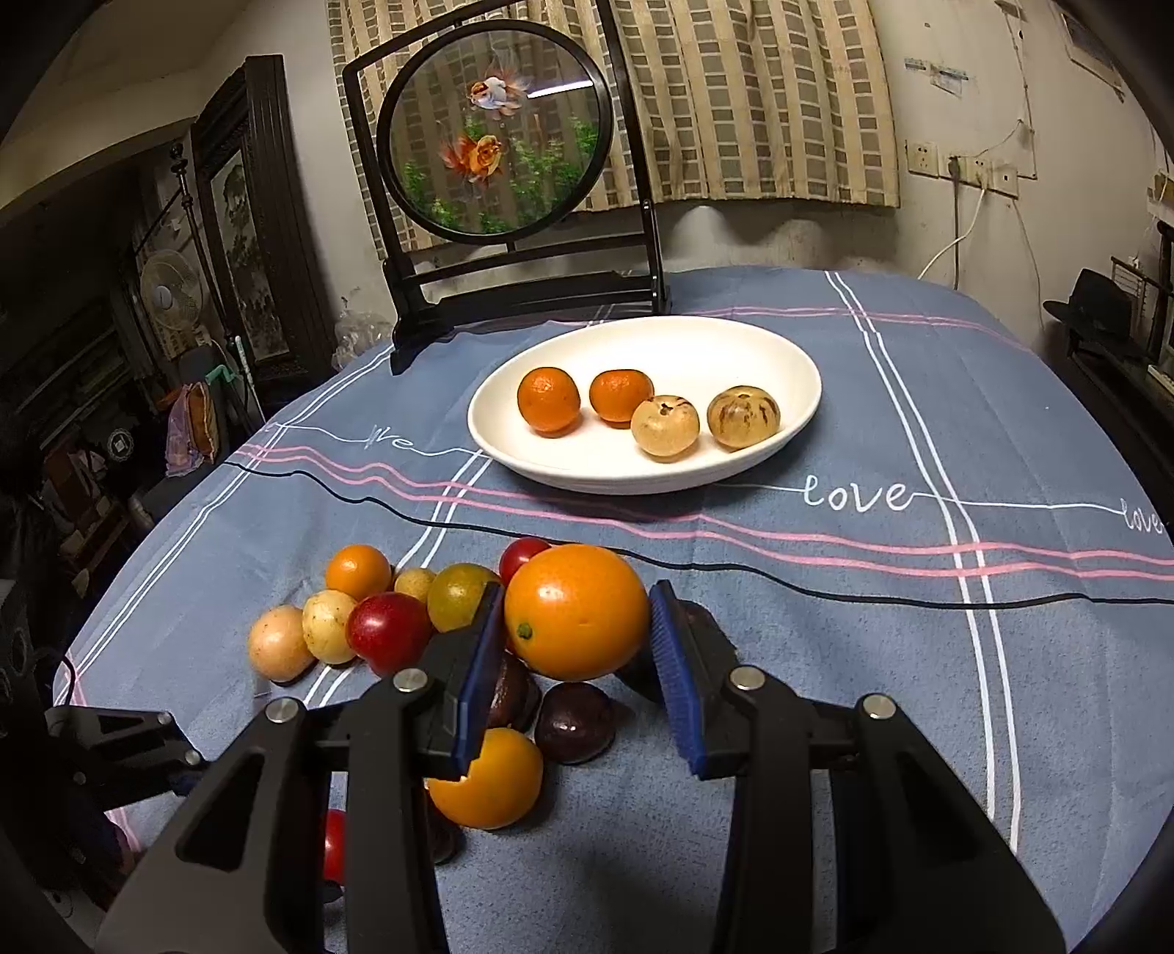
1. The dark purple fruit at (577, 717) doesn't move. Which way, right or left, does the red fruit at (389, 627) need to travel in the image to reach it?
Right.
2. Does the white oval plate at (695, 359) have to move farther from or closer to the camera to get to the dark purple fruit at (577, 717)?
Closer.
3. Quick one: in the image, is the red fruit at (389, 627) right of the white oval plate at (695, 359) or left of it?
Left.
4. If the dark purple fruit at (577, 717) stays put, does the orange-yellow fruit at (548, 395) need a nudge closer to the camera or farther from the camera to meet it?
Closer.
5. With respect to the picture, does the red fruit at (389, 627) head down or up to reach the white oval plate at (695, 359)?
Up.
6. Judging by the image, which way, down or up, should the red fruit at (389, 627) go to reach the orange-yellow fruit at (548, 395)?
Up.
